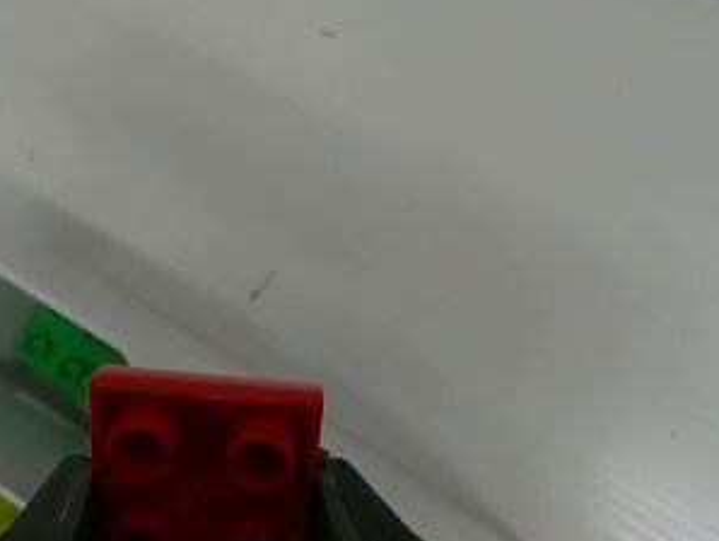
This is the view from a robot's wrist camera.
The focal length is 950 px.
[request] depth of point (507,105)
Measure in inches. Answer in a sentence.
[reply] The camera sees point (507,105) at a depth of 12.9 in.
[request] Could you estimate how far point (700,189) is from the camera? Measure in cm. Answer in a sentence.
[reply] The camera is separated from point (700,189) by 31.2 cm.
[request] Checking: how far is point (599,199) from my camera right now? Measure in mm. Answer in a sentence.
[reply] Point (599,199) has a depth from the camera of 317 mm.
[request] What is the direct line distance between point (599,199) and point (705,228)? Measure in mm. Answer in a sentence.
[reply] Measured in 3D, the distance from point (599,199) to point (705,228) is 32 mm.
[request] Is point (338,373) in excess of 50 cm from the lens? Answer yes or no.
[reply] no
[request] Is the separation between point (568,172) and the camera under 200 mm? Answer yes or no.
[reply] no
